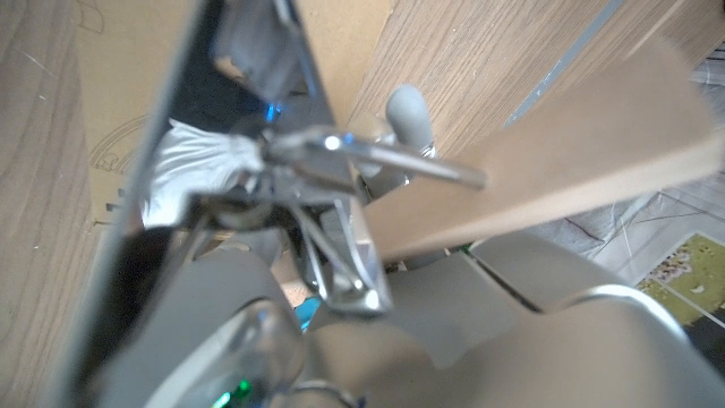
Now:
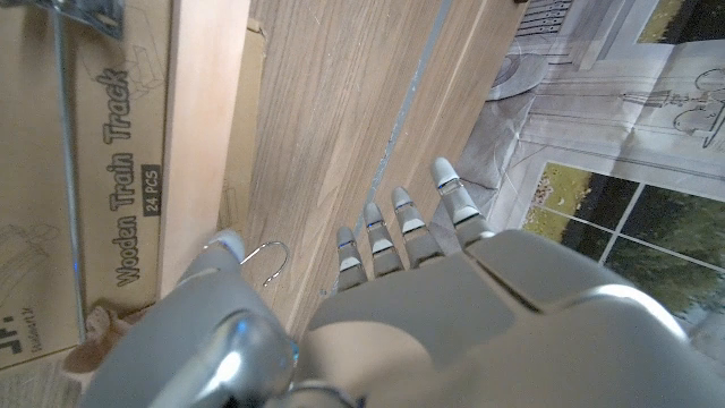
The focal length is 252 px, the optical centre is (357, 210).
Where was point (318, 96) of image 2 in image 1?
[428, 74]
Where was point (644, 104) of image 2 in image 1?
out of view
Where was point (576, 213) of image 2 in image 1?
[716, 312]
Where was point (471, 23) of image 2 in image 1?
[647, 28]
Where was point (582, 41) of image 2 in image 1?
out of view
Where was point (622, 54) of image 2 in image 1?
out of view
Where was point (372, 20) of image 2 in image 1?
[516, 1]
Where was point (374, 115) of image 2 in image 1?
[481, 110]
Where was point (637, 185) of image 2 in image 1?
out of view
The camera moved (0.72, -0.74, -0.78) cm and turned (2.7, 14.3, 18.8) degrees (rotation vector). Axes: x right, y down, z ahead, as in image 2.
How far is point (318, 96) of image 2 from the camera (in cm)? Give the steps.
Same point in image 1: (428, 74)
Lens distortion: small, but non-square pixels can throw off triangulation
Depth: about 28.3 cm
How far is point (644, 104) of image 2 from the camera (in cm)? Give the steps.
Same point in image 1: out of view, so can't triangulate
Depth: about 38.4 cm
